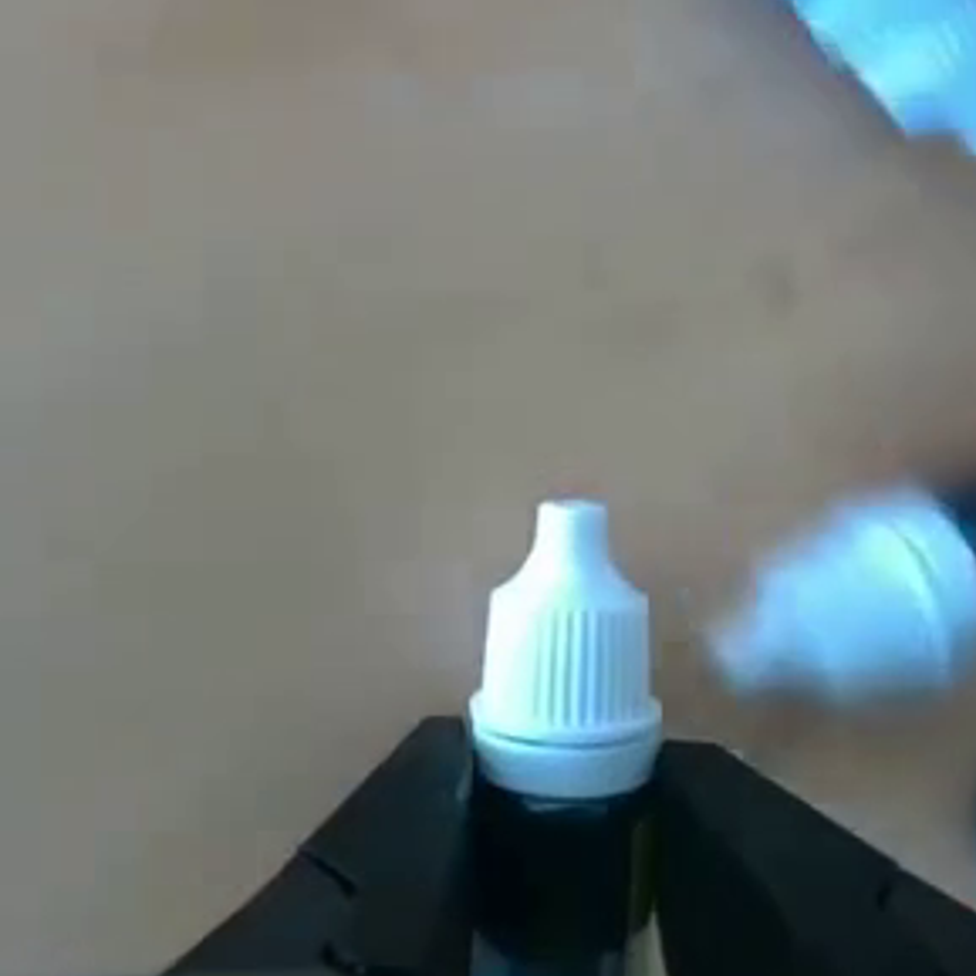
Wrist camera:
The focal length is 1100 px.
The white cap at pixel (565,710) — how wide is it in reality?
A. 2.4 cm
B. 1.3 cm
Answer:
B
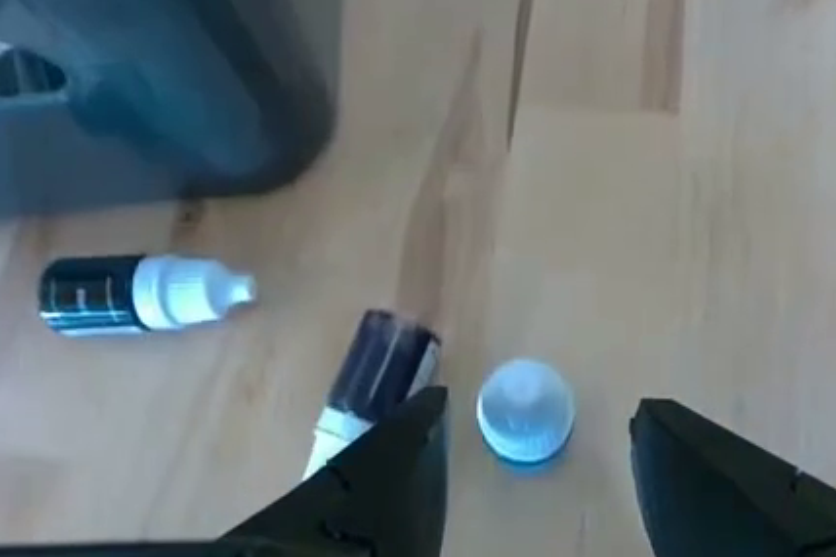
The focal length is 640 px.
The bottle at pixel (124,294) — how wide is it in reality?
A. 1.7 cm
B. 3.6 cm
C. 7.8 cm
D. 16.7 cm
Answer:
A
